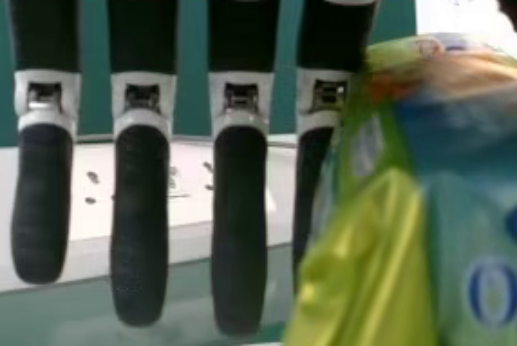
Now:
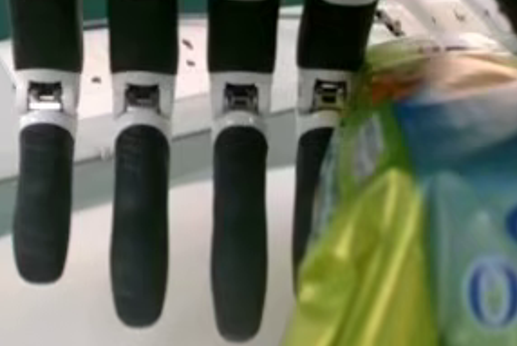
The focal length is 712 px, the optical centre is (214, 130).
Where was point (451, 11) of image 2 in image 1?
hidden
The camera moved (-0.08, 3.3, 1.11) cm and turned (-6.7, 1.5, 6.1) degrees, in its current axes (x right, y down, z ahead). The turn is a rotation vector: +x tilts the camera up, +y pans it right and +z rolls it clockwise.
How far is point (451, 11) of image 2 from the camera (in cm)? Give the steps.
Match in image 1: hidden, so can't triangulate
Depth ≈ 77.2 cm
